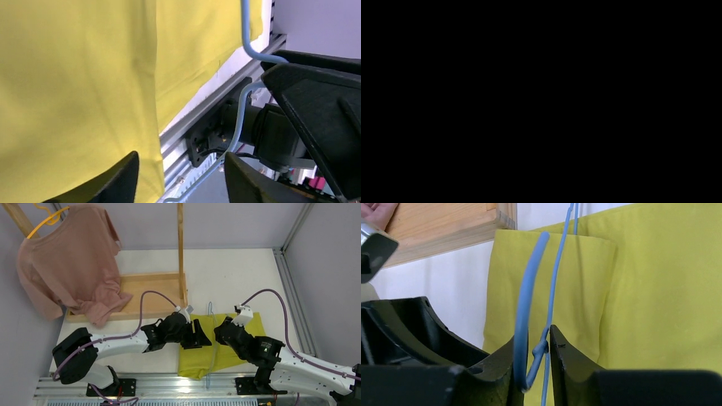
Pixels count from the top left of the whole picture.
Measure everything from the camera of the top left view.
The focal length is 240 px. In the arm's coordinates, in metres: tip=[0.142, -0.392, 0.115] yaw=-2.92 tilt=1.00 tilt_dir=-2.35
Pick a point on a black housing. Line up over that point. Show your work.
Black housing: at (333, 134)
Going straight down, the gripper lands at: (108, 131)
Error right in the picture ≈ 0.033 m
Error up in the picture ≈ 0.024 m
Picture right, in the arm's axes = (cos(yaw), sin(yaw)) = (cos(-2.92), sin(-2.92)) = (-0.976, -0.220)
Picture up, in the arm's axes = (-sin(yaw), cos(yaw)) = (0.220, -0.976)
Move = error right × picture right + error up × picture up = 0.033 × (-0.976, -0.220) + 0.024 × (0.220, -0.976) = (-0.027, -0.031) m
Goal = tip + move = (0.142, -0.392) + (-0.027, -0.031) = (0.115, -0.423) m
Distance to move = √((-0.027)² + (-0.031)²) = 0.041 m
Lined up already (within 0.02 m)? 0.041 ≥ 0.02, so no
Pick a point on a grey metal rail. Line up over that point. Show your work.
Grey metal rail: at (198, 112)
Going straight down, the gripper lands at: (108, 131)
Error right in the picture ≈ 0.176 m
Error up in the picture ≈ -0.040 m, ignoring height (the point only appears above the landing spot because of the viewpoint)
Picture right, in the arm's axes = (cos(yaw), sin(yaw)) = (cos(-2.92), sin(-2.92)) = (-0.976, -0.220)
Picture up, in the arm's axes = (-sin(yaw), cos(yaw)) = (0.220, -0.976)
Move = error right × picture right + error up × picture up = 0.176 × (-0.976, -0.220) + (-0.040) × (0.220, -0.976) = (-0.181, 0.000) m
Goal = tip + move = (0.142, -0.392) + (-0.181, 0.000) = (-0.039, -0.392) m
Distance to move = √((-0.181)² + 0.000²) = 0.181 m
Lined up already (within 0.02 m)? 0.181 ≥ 0.02, so no
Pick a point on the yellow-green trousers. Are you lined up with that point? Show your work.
Yellow-green trousers: at (74, 84)
Going straight down, the gripper lands at: (108, 131)
Error right in the picture ≈ -0.015 m
Error up in the picture ≈ 0.037 m
Picture right, in the arm's axes = (cos(yaw), sin(yaw)) = (cos(-2.92), sin(-2.92)) = (-0.976, -0.220)
Picture up, in the arm's axes = (-sin(yaw), cos(yaw)) = (0.220, -0.976)
Move = error right × picture right + error up × picture up = -0.015 × (-0.976, -0.220) + 0.037 × (0.220, -0.976) = (0.023, -0.033) m
Goal = tip + move = (0.142, -0.392) + (0.023, -0.033) = (0.165, -0.425) m
Distance to move = √(0.023² + (-0.033)²) = 0.040 m
Lined up (within 0.02 m)? 0.040 ≥ 0.02, so no
